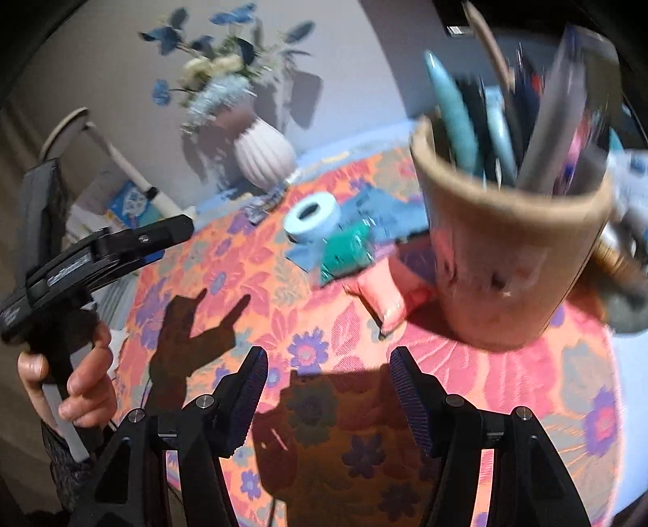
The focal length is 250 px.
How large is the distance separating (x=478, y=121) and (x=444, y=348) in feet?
0.456

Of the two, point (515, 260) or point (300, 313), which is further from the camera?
point (300, 313)

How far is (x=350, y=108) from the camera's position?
14.59 inches

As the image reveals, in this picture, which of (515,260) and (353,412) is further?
(353,412)

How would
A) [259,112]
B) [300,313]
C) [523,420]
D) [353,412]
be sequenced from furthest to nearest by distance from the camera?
[259,112] → [300,313] → [353,412] → [523,420]

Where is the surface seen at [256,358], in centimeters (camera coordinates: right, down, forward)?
(-3.1, 3.2, 10.6)

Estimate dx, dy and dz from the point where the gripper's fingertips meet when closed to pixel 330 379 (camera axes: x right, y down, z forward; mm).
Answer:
(2, 33, 51)

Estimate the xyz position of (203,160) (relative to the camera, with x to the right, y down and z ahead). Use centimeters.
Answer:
(-29.7, -30.4, 49.0)

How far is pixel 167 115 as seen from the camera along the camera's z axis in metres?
0.373

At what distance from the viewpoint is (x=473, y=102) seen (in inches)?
2.87

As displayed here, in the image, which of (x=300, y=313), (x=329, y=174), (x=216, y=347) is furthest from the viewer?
(x=329, y=174)

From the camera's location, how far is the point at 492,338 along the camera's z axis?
122mm

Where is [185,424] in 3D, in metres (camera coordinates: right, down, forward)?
(-0.045, 0.043, 0.061)

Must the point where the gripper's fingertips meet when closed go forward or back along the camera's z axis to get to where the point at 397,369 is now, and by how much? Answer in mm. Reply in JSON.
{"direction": "back", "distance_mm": 22}

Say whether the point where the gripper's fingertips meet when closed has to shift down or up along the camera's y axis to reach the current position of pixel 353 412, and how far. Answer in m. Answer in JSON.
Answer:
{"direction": "down", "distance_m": 0.050}

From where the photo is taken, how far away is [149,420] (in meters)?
0.061

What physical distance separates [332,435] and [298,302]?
126 millimetres

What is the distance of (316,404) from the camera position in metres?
0.174

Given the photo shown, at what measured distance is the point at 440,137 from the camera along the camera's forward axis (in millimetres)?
92

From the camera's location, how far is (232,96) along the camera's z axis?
243mm

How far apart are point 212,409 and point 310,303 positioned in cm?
16.4

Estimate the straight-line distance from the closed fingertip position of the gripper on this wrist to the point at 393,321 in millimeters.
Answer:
56

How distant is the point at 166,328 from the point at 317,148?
0.431 metres

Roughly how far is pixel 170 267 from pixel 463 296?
51.3cm

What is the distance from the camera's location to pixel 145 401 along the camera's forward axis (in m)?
0.264

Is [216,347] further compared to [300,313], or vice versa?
[216,347]

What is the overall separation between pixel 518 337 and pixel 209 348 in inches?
11.43
